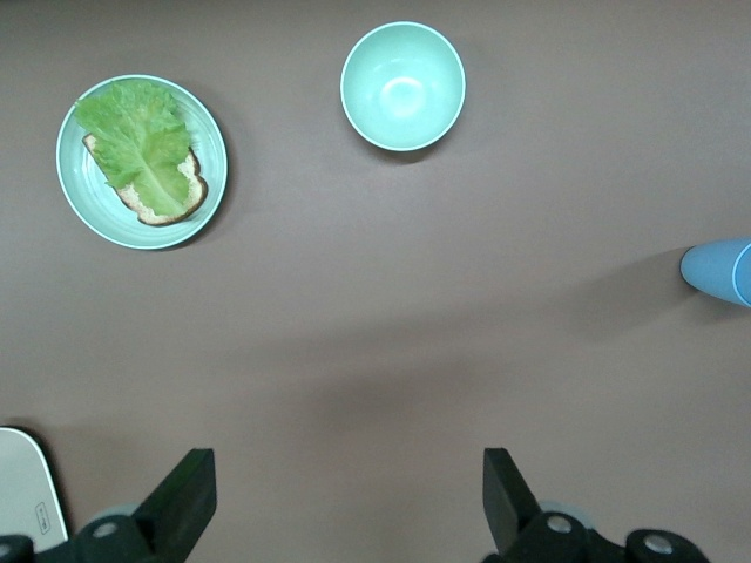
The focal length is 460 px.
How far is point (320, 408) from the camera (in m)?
0.59
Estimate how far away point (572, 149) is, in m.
0.55
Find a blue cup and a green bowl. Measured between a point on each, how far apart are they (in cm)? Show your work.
Blue cup: at (716, 266), depth: about 49.6 cm
Green bowl: at (403, 75), depth: about 53.3 cm
Difference across the image: about 41.1 cm
Depth difference = 53.3 - 49.6 = 3.7 cm
Straight-line distance = sqrt(difference across the image^2 + depth difference^2) = sqrt(41.1^2 + 3.7^2) = 41.3 cm
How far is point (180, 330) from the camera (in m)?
0.58
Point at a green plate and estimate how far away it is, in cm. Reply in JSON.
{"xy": [95, 202], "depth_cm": 55.1}
